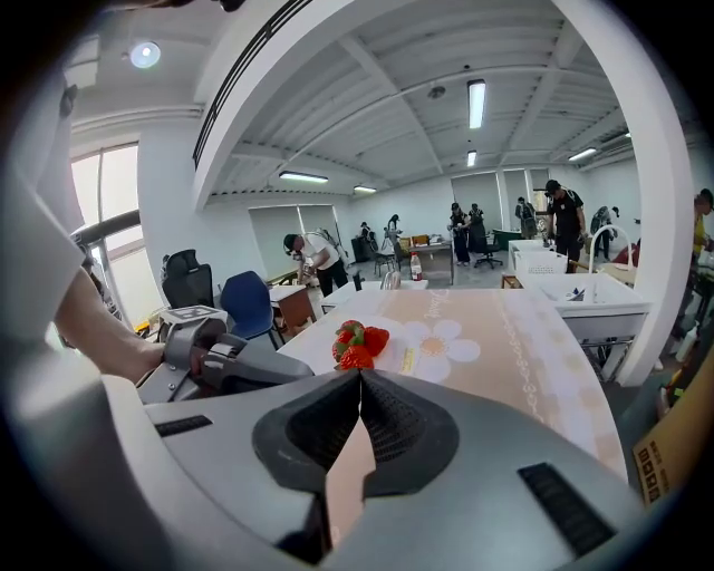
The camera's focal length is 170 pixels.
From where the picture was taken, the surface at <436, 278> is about 3.3m away.
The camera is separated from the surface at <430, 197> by 4.5m.
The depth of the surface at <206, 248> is 2.8m.
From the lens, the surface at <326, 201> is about 4.9m away.
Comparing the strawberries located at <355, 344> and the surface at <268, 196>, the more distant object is the surface at <268, 196>.
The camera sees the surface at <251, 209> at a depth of 3.4m.
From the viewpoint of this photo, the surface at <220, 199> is 2.8m away.
